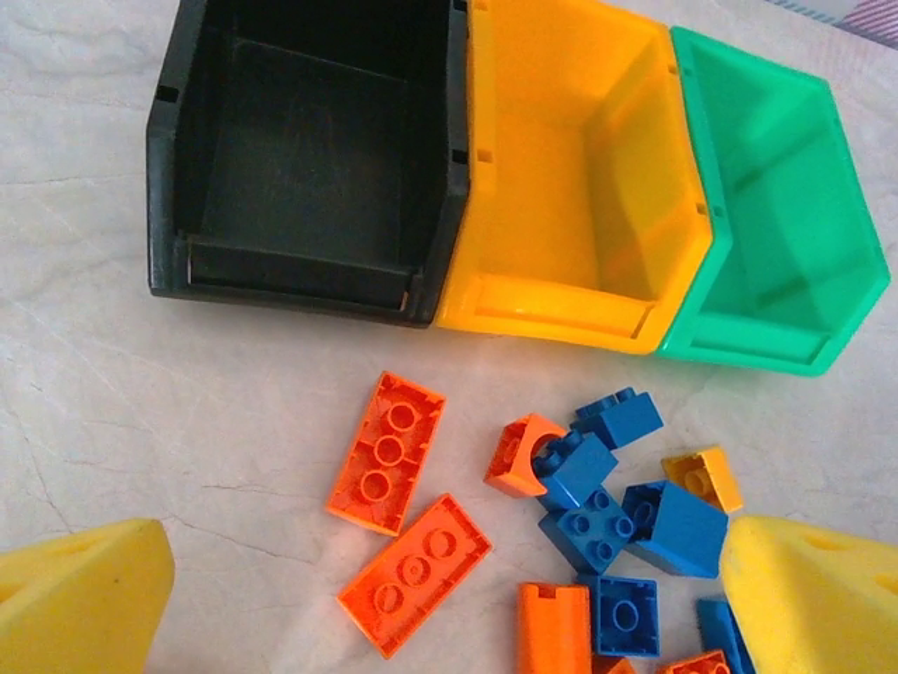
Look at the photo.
from the camera's view, the yellow bin @ (584,238) is, relative to the orange lego @ (375,485), on the right.
Moving the black container @ (306,129) over to the yellow bin @ (584,238) requires a horizontal shift in the frame to the right.
Vertical direction in the photo, the orange lego @ (375,485) to the black container @ (306,129): up.
For the black container @ (306,129) versus the yellow bin @ (584,238) in the camera frame, the vertical direction is up.
